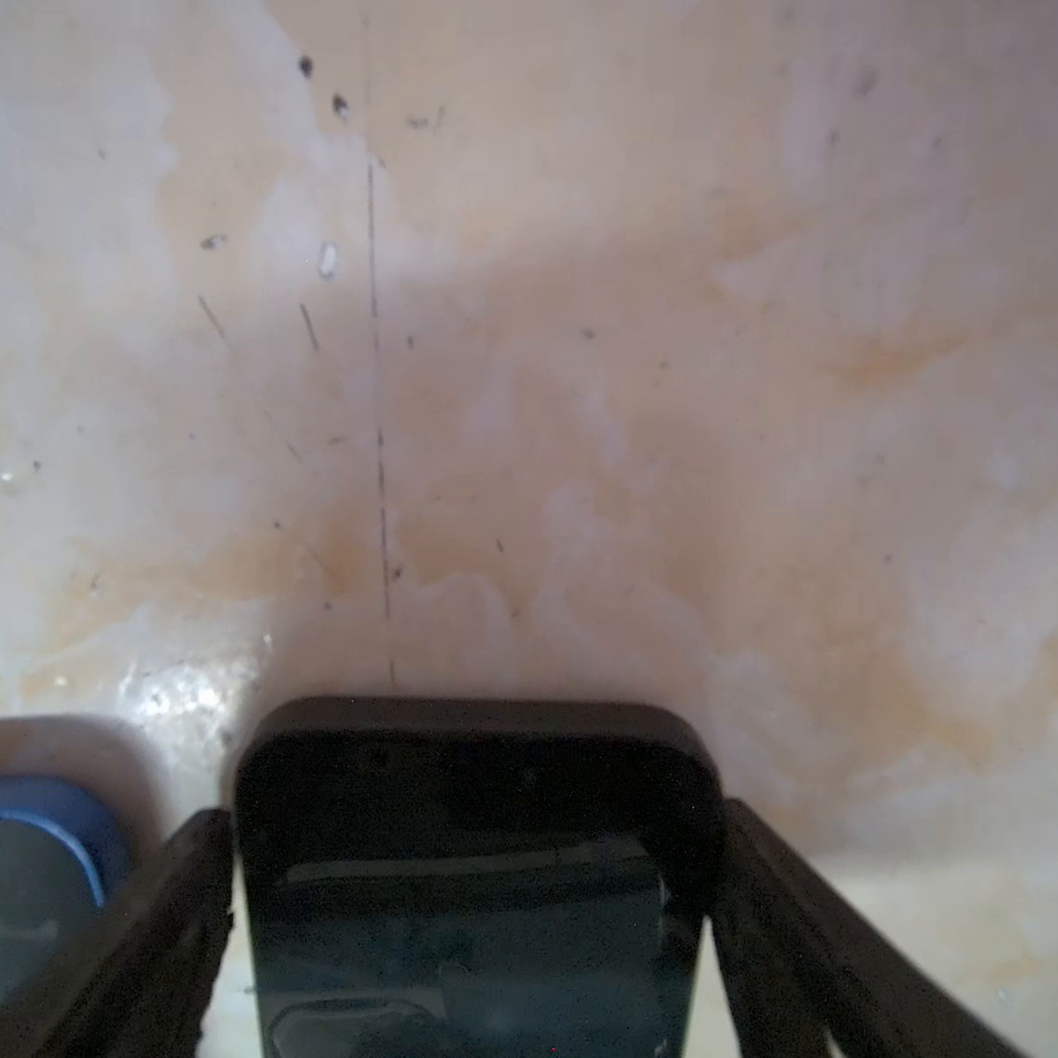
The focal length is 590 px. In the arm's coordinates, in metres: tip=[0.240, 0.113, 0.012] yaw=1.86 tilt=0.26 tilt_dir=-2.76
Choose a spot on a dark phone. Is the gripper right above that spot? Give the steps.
Dark phone: at (477, 850)
Where the gripper would land: (459, 853)
Offset right in the image ≈ 0.003 m
Offset up in the image ≈ 0.004 m
Image right, in the arm's axes = (cos(yaw), sin(yaw)) = (cos(1.86), sin(1.86)) = (-0.285, 0.958)
Image up, in the arm's axes = (-sin(yaw), cos(yaw)) = (-0.958, -0.285)
Move = offset right * image right + offset up * image up = 0.003 * (-0.285, 0.958) + 0.004 * (-0.958, -0.285) = (-0.005, 0.002) m
Target = tip + move = (0.240, 0.113) + (-0.005, 0.002) = (0.235, 0.115) m
Length of the move = sqrt((-0.005)^2 + 0.002^2) = 0.005 m
Lined up (within 0.02 m)? 0.005 < 0.02, so yes
